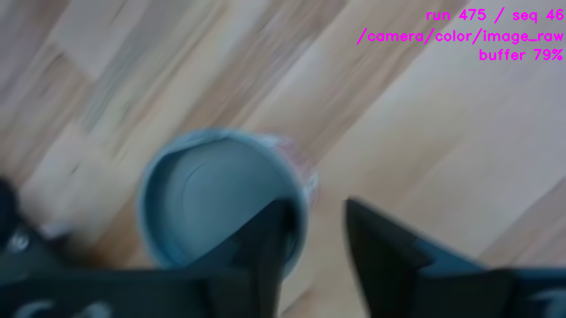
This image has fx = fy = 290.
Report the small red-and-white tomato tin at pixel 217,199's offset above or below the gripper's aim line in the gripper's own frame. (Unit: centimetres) up by 0.7
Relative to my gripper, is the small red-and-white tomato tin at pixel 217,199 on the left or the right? left
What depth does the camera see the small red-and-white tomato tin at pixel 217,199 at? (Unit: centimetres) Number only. 10.5
